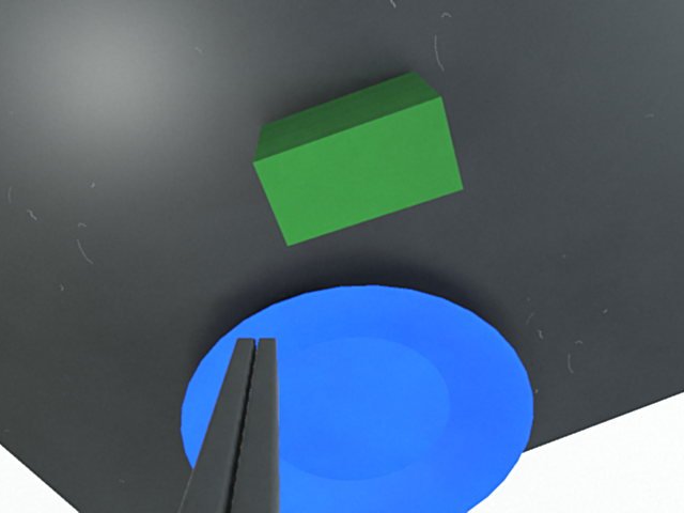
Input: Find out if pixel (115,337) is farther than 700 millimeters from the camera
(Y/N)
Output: N
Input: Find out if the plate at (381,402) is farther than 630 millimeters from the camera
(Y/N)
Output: N
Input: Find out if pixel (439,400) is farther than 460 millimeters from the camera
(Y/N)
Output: N
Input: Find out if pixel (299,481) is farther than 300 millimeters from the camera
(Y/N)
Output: Y
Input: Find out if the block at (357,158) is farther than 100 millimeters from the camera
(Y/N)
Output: Y
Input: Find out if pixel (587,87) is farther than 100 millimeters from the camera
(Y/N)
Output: Y
